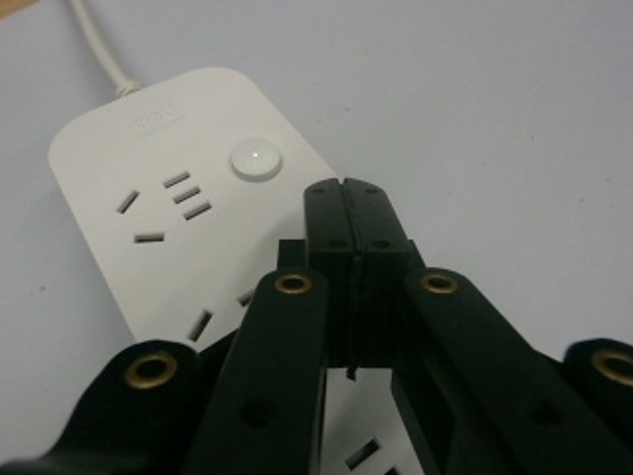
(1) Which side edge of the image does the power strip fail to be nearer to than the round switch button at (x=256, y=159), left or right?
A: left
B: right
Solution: B
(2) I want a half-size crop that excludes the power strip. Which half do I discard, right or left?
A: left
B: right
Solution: A
